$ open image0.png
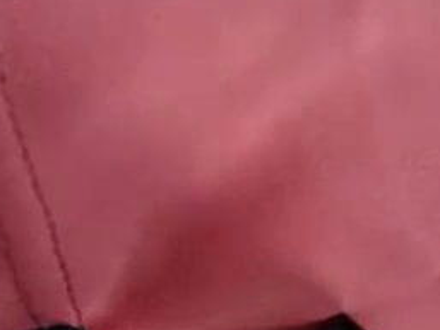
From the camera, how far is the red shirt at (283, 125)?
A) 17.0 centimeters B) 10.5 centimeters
B

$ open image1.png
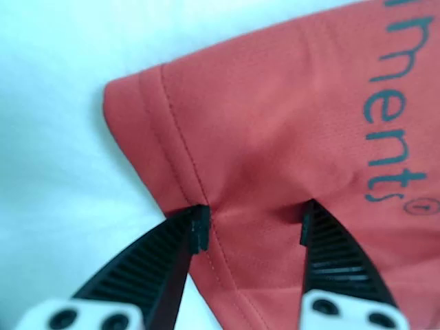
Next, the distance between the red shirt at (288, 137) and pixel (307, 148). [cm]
0.8 centimeters

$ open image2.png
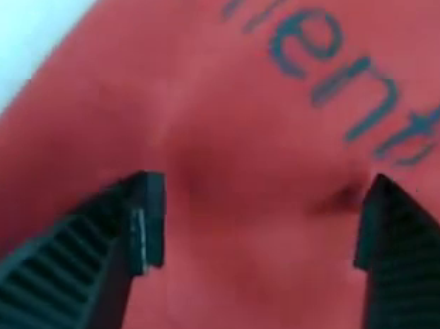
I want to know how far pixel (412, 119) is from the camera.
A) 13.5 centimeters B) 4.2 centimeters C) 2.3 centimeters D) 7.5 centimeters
A

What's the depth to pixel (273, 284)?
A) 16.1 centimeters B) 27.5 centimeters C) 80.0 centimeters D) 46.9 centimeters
A

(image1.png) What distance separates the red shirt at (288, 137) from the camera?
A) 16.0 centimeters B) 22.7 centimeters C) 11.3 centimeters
C

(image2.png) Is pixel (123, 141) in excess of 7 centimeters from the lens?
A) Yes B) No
A

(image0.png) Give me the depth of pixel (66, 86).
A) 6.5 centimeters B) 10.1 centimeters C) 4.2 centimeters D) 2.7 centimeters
B

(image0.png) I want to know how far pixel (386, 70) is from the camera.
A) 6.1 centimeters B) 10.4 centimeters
B

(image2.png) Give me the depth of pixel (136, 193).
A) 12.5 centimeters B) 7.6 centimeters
A

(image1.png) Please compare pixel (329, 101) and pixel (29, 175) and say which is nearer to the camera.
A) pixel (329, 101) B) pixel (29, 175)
A

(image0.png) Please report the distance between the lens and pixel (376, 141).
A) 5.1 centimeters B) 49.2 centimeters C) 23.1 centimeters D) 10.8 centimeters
D

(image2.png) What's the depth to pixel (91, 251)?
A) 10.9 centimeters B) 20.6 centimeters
A

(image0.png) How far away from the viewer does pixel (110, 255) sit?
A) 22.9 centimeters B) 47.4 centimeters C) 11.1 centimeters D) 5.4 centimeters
C

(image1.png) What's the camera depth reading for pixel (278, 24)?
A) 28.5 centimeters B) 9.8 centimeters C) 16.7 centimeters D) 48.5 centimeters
B

